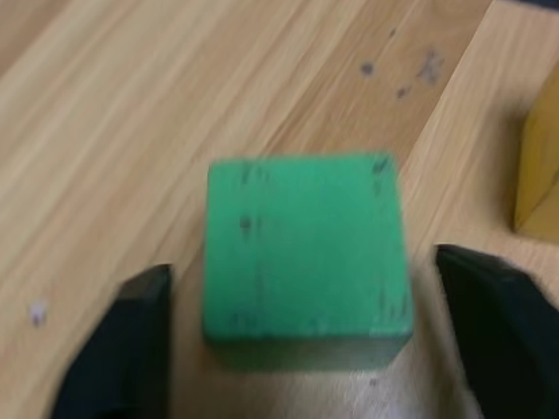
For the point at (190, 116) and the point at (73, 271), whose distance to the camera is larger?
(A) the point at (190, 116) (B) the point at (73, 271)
A
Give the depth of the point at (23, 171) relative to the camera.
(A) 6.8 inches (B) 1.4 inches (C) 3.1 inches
A
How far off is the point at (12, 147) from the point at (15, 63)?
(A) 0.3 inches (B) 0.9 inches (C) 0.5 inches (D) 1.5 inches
D
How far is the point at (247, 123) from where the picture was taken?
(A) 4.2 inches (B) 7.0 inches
B
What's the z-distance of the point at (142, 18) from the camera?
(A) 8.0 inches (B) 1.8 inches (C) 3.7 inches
A
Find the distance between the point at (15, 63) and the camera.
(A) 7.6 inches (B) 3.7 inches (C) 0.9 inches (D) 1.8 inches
A
